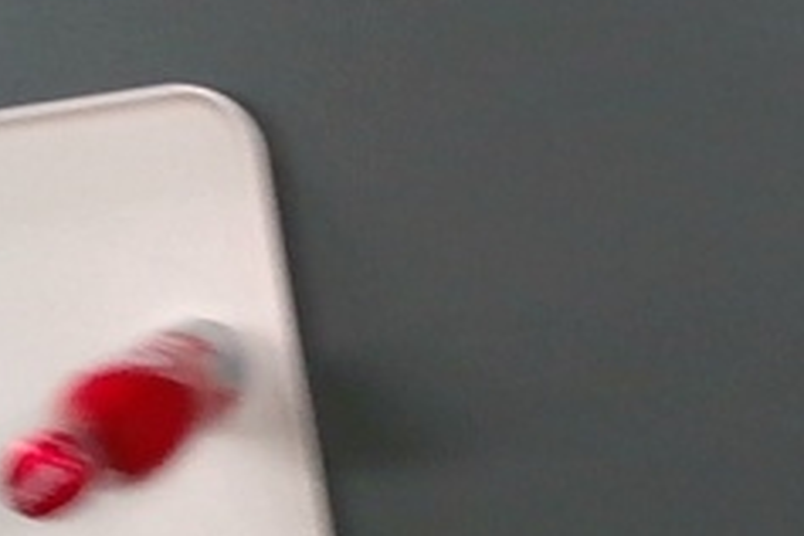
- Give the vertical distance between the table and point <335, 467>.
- Approx. 0.0 centimetres.
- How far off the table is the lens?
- Approx. 59.1 centimetres.
